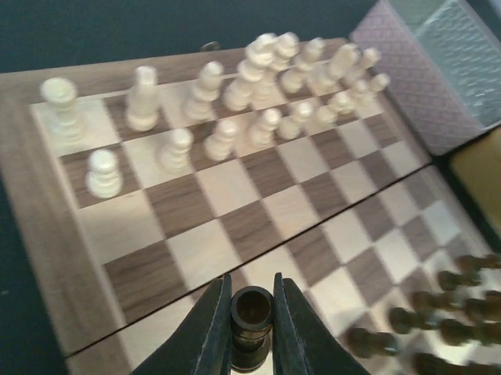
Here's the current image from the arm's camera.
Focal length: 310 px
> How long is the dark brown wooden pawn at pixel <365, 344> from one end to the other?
1.1 inches
